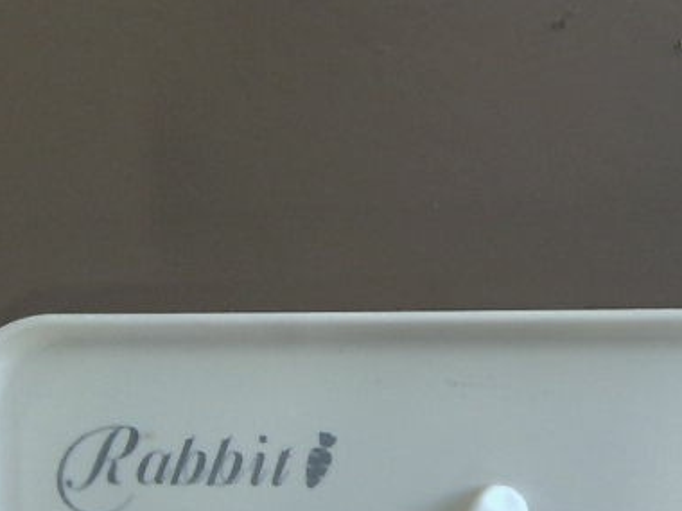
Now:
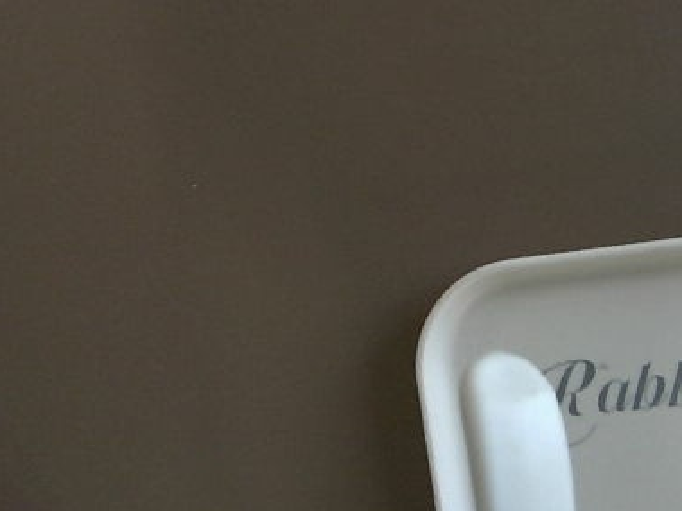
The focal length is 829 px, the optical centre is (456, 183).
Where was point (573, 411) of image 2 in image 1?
[111, 479]
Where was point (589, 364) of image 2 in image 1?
[134, 431]
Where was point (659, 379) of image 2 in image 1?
[201, 455]
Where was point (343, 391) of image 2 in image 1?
out of view
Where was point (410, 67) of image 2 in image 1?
[1, 98]
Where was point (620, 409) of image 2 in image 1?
[158, 482]
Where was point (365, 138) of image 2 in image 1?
out of view
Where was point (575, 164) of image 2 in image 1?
[151, 221]
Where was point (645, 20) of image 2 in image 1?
[238, 83]
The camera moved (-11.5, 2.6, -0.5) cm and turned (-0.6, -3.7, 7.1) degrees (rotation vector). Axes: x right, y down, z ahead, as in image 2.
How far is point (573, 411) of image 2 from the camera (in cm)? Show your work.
In image 1: (111, 479)
Lens distortion: small
Without the rotation = (111, 479) rotated by (0.6, 3.7, -7.1) degrees = (211, 499)
Disparity in x = 211 - 573 = -362 px
Pixels from centre = 211 - 456 = -245 px
Depth = (focal length * move right - pixels from centre * move ahead) / disparity = (829 * (-11.5) - (-245) * (-0.5)) / (-362) = (-9533.5 - 122.5) / (-362) = -9656 / (-362) = 26.7 cm
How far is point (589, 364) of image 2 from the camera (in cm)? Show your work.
In image 1: (134, 431)
Lens distortion: small
Without the rotation = (134, 431) rotated by (0.6, 3.7, -7.1) degrees = (226, 450)
Disparity in x = 226 - 589 = -363 px
Pixels from centre = 226 - 456 = -230 px
Depth = (focal length * move right - pixels from centre * move ahead) / disparity = (829 * (-11.5) - (-230) * (-0.5)) / (-363) = (-9533.5 - 115) / (-363) = -9648.5 / (-363) = 26.6 cm
